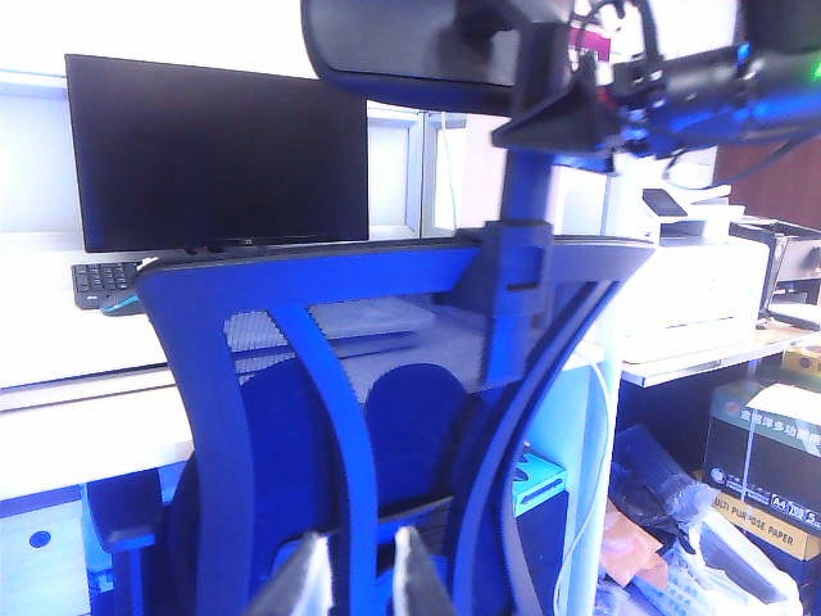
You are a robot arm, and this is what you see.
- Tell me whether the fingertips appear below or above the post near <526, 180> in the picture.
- below
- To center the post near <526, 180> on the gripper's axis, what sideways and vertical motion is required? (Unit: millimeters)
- right: 83 millimeters; down: 46 millimeters
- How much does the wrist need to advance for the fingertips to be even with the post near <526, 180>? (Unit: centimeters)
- 35.9 centimeters
